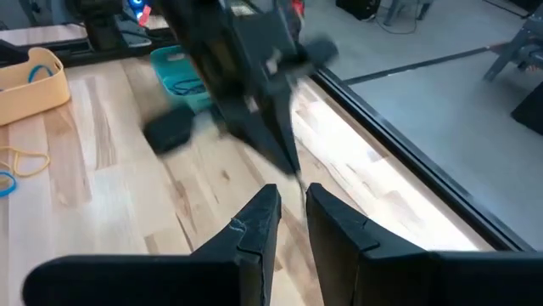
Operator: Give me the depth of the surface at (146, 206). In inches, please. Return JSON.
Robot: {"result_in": 14.1}
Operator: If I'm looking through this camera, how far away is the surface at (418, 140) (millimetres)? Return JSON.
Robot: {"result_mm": 1822}
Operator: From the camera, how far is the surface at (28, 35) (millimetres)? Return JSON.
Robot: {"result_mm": 587}
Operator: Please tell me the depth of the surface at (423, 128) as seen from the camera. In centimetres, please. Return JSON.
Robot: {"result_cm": 191.2}
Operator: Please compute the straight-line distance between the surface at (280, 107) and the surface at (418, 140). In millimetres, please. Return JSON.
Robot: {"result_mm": 1869}
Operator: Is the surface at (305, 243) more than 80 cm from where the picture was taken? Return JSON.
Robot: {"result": false}
